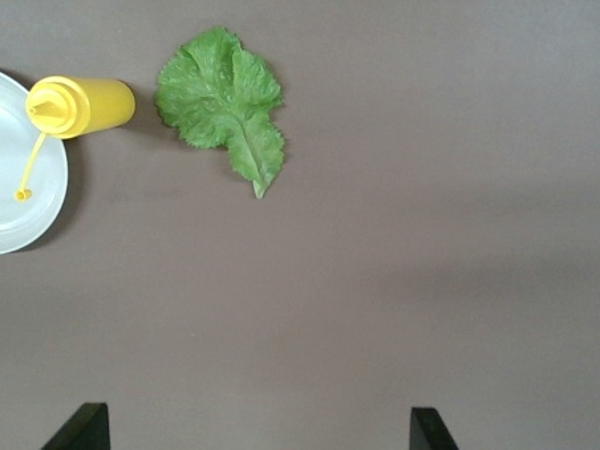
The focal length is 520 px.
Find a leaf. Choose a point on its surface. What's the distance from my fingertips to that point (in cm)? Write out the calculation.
Where the fingertips would meet: at (264, 418), depth ~ 16.4 cm
Leaf: at (219, 93), depth ~ 51.4 cm
Ahead = object depth - fingertip depth = 51.4 - 16.4 = 35.0 cm
Right of the fingertips ~ -6.8 cm
Down from the fingertips ~ -19.8 cm
Distance = sqrt(ahead**2 + right**2 + down**2) = sqrt(35.0**2 + (-6.8)**2 + (-19.8)**2) = 40.8 cm
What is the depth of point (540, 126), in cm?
53.9
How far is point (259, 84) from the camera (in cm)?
50.9
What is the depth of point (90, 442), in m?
0.137
